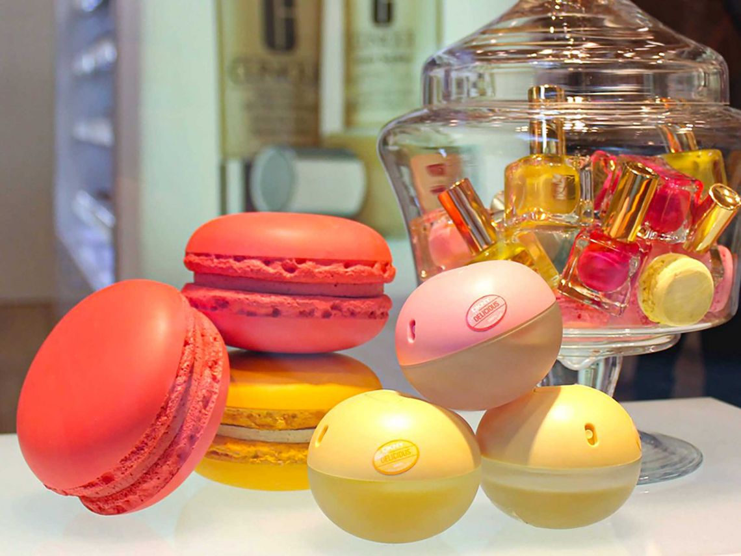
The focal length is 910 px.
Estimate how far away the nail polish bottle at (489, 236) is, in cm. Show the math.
Edge pixels: (440, 192), (554, 287)
Actual size ~ 7.7 cm
Apparent size = sqrt((554 - 440)**2 + (287 - 192)**2) = 148 px
Distance = focal length * actual size / apparent size = 910 * 7.7 / 148 = 47.3 cm
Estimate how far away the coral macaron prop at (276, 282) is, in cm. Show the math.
Edge pixels: (187, 268), (395, 268)
Actual size ~ 10.6 cm
Apparent size = 395 - 187 = 208 px
Distance = focal length * actual size / apparent size = 910 * 10.6 / 208 = 46.4 cm
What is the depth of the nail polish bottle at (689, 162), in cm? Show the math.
Edge pixels: (661, 129), (727, 181)
Actual size ~ 4.6 cm
Apparent size = sqrt((727 - 661)**2 + (181 - 129)**2) = 84 px
Distance = focal length * actual size / apparent size = 910 * 4.6 / 84 = 49.8 cm
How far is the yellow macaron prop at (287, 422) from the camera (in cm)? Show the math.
Edge pixels: (197, 471), (381, 385)
Actual size ~ 10.4 cm
Apparent size = sqrt((381 - 197)**2 + (471 - 385)**2) = 203 px
Distance = focal length * actual size / apparent size = 910 * 10.4 / 203 = 46.6 cm
